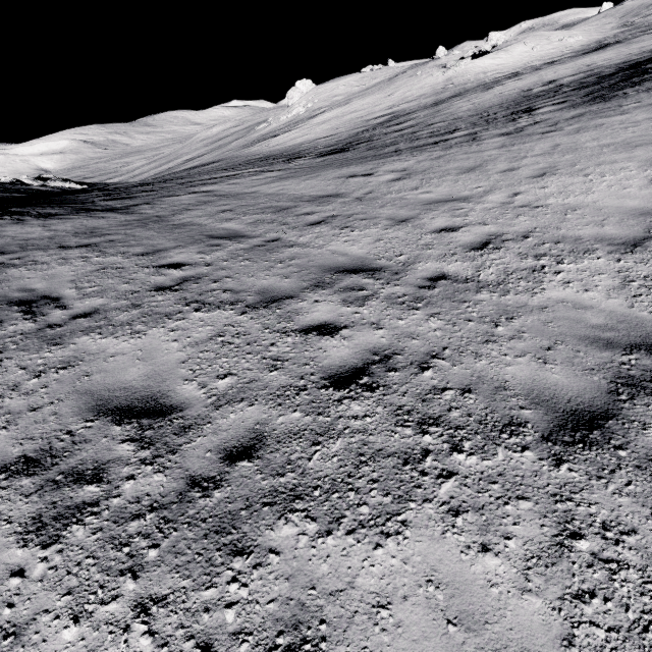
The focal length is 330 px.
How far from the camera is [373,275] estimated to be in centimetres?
576

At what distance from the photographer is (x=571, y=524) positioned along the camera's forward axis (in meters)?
2.28

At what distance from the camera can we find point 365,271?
19.5 feet

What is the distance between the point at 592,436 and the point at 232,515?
3.09 metres

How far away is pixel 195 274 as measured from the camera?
6414 mm

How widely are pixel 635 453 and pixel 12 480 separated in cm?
536

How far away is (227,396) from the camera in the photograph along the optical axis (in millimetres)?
3619

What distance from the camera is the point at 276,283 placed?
5.77 m

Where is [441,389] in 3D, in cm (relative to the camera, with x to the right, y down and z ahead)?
(121, 67, 342)

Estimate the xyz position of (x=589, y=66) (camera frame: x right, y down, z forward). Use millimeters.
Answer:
(17090, -16826, 21156)

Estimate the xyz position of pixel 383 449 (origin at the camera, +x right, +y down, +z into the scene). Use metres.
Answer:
(0.51, 1.10, 2.90)

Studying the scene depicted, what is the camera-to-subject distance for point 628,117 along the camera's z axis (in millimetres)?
10336

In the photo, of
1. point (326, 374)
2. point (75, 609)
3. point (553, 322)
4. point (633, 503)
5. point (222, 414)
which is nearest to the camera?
point (75, 609)

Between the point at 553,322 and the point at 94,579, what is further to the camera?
the point at 553,322

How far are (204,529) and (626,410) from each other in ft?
12.5

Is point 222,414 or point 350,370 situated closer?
point 222,414

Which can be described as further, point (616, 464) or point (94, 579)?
point (616, 464)

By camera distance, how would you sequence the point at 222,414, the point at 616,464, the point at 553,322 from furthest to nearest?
the point at 553,322 → the point at 222,414 → the point at 616,464

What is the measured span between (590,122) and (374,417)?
45.1 feet

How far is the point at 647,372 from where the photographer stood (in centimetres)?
336

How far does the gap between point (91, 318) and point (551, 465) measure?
20.5 ft

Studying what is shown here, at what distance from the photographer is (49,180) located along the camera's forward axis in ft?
93.2

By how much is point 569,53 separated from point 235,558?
1779 inches
